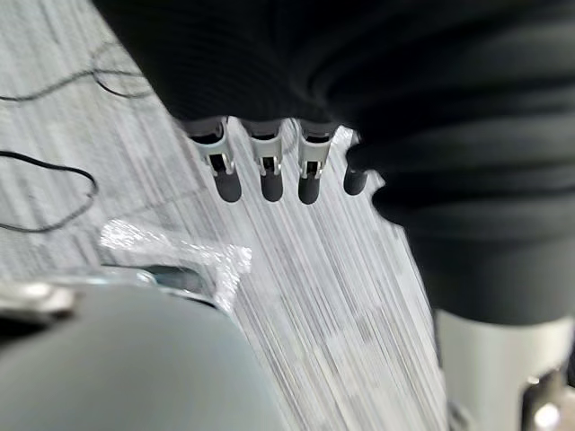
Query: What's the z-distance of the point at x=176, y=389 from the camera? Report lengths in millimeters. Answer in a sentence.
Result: The z-distance from the camera to the point at x=176, y=389 is 137 mm.
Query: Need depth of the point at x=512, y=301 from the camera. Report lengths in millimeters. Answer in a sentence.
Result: The distance from the camera to the point at x=512, y=301 is 54 mm.
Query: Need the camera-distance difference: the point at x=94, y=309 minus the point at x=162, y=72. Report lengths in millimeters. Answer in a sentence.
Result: Subtracting the depth of the point at x=162, y=72 from that of the point at x=94, y=309 gives 59 mm.
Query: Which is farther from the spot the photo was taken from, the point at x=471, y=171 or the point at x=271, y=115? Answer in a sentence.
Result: When the point at x=471, y=171 and the point at x=271, y=115 are compared by camera distance, the farther is the point at x=271, y=115.
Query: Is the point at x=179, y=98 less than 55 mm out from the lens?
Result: No.
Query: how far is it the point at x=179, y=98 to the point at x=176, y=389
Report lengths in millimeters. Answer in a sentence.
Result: The direct distance between the point at x=179, y=98 and the point at x=176, y=389 works out to 135 mm.
